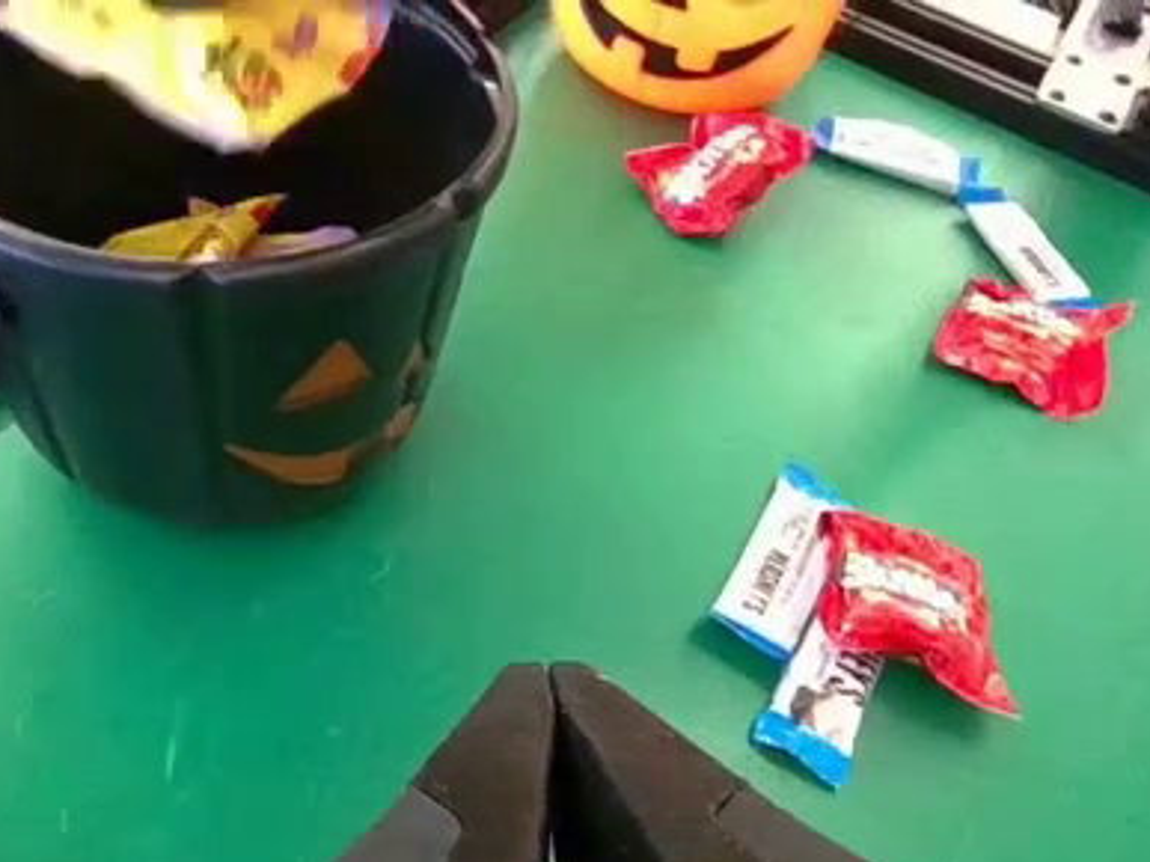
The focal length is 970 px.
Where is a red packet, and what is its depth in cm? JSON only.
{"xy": [708, 176], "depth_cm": 45.7}
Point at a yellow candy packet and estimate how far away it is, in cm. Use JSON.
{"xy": [227, 63], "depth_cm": 21.9}
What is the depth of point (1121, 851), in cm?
31.1
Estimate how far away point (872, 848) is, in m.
0.301
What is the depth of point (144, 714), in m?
0.295
